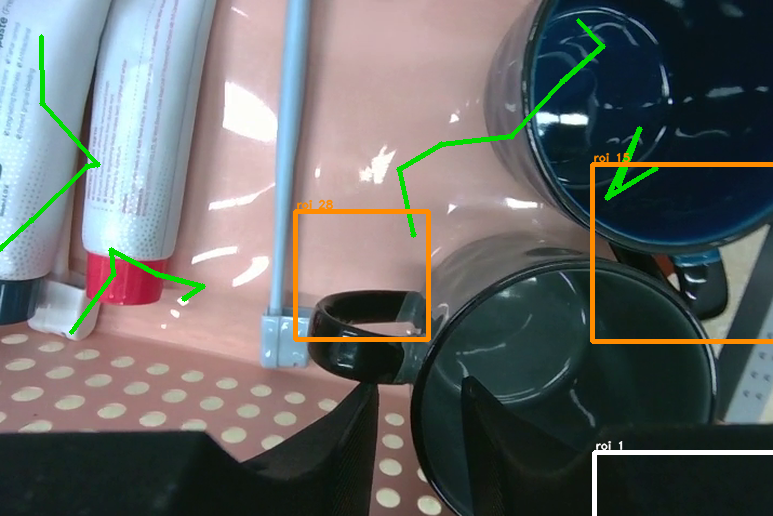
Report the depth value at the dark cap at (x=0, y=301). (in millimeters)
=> 171
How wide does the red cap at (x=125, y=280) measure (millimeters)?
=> 18
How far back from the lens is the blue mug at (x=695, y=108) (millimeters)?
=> 170
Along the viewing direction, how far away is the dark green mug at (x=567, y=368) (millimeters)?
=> 193
